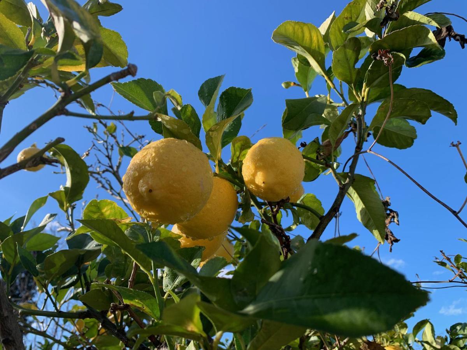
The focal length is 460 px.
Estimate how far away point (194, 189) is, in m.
0.379
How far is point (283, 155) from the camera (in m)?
0.468
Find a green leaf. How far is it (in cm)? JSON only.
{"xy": [337, 295], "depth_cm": 23.5}
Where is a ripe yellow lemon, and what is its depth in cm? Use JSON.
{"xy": [168, 181], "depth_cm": 37.2}
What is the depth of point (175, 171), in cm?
37.4
